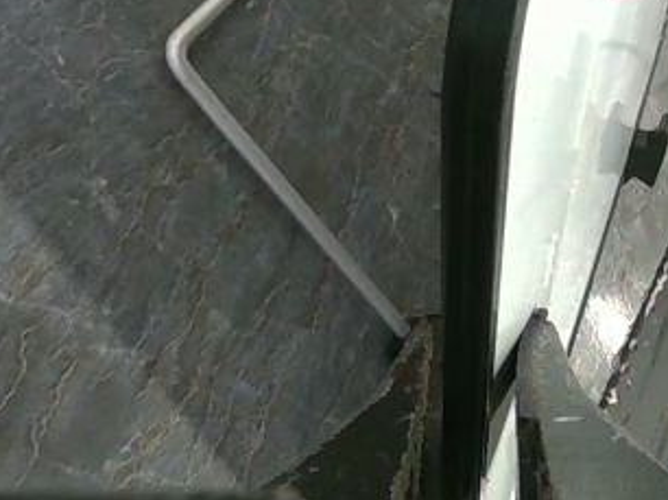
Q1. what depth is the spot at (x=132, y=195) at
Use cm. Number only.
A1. 20

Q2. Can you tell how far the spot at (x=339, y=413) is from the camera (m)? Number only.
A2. 0.24

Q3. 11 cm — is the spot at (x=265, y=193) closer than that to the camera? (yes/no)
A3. no

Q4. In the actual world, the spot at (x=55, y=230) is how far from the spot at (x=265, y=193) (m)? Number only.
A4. 0.06

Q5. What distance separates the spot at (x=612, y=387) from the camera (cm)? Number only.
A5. 34

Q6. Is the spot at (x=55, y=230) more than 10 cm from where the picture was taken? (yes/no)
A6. yes

